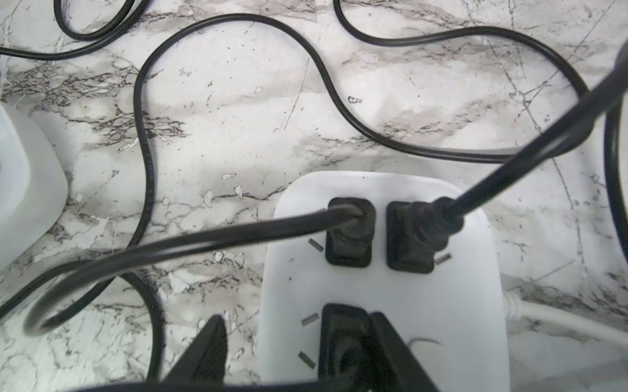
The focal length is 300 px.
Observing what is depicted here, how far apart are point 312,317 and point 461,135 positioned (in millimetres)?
129

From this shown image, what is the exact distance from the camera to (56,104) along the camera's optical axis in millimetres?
202

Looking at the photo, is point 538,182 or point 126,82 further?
point 126,82

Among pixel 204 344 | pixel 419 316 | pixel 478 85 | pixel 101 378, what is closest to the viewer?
pixel 204 344

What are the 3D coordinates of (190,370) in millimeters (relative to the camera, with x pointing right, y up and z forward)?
(-30, -39, 74)

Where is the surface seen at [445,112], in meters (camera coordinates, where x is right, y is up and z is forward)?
(0.080, 0.048, 0.182)

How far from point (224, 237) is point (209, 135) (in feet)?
0.395

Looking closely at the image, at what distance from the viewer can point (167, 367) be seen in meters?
0.155

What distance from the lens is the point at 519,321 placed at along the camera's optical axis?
5.96 inches

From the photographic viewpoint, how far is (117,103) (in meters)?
0.199

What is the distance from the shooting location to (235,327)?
0.158 meters

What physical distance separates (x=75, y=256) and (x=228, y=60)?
0.493ft

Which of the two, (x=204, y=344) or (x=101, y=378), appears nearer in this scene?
(x=204, y=344)

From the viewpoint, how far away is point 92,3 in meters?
0.227

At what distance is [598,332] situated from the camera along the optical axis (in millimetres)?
148

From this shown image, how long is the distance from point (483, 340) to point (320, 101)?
14.1cm

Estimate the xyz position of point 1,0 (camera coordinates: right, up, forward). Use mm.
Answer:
(-282, 164, 237)

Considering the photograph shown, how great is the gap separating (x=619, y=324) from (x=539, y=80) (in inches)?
4.95

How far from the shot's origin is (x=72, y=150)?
191 mm

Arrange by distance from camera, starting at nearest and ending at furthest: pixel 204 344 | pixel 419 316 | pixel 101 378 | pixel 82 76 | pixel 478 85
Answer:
1. pixel 204 344
2. pixel 419 316
3. pixel 101 378
4. pixel 478 85
5. pixel 82 76

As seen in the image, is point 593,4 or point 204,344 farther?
point 593,4

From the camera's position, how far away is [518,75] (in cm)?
18.7

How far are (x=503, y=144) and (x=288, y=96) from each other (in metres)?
0.132
